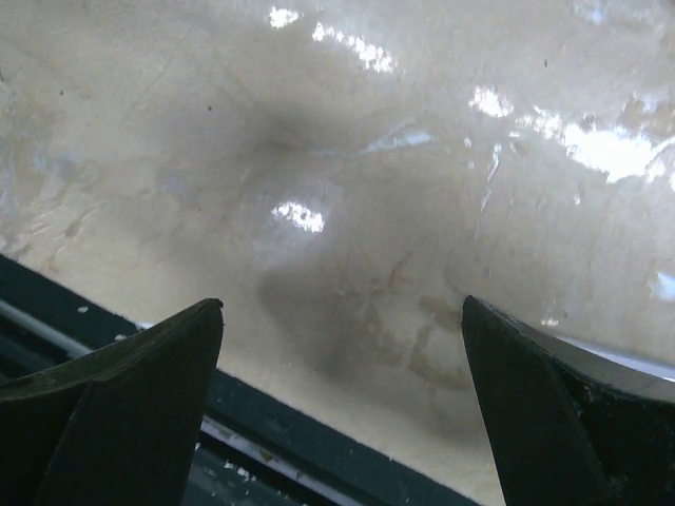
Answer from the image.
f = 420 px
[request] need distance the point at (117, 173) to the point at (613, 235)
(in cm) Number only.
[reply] 19.2
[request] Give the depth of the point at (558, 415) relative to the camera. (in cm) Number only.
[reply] 8.3
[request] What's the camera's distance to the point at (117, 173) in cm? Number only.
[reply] 17.6
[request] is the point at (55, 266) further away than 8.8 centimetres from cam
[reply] Yes.
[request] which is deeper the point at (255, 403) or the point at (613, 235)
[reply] point at (255, 403)
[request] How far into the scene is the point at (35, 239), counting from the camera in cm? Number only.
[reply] 19.5
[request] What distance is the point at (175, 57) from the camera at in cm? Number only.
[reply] 15.9
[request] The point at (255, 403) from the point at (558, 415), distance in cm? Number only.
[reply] 13.5
